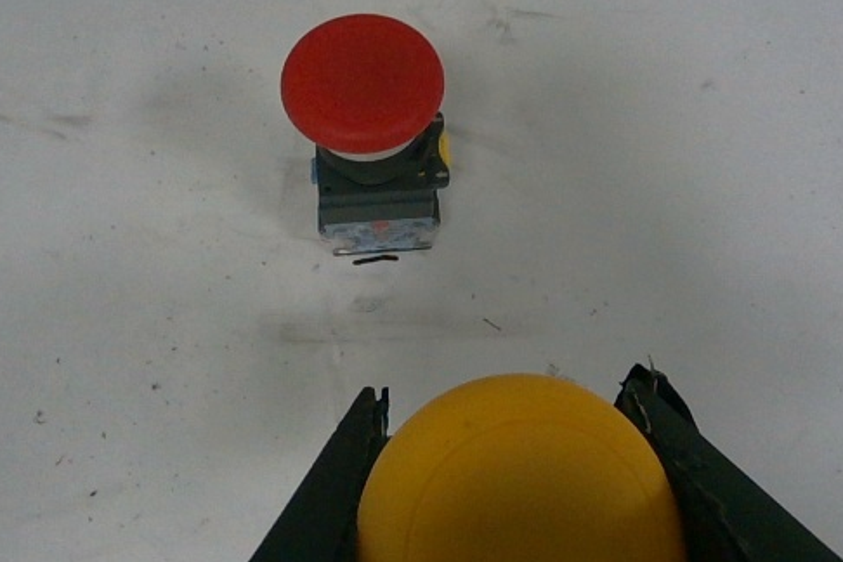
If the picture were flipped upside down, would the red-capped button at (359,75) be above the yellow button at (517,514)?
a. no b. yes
a
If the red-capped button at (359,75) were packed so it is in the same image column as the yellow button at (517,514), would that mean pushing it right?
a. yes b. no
a
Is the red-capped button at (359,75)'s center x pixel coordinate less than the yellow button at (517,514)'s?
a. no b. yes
b
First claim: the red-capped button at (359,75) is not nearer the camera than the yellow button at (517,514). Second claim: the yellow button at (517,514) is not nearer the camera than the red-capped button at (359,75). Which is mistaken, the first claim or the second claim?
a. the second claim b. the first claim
a
